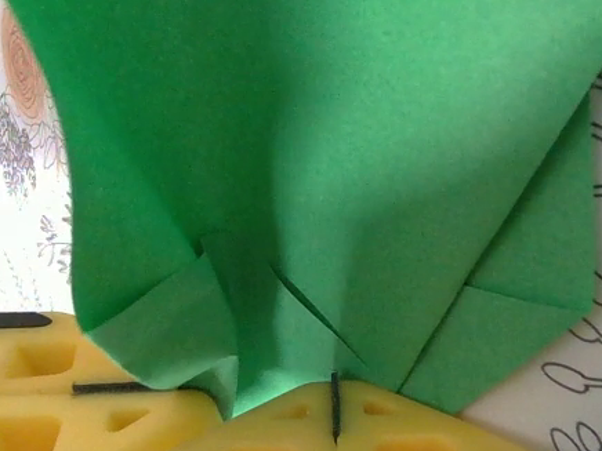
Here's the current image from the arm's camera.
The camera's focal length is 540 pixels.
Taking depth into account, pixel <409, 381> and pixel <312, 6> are 5.6 centimeters apart.
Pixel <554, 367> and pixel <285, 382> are 5.2 centimeters apart.
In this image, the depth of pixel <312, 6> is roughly 7.0 centimeters.
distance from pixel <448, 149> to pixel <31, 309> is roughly 23.5 centimeters
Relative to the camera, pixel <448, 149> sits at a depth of 6.5 centimeters.
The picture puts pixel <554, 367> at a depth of 6.5 centimeters.
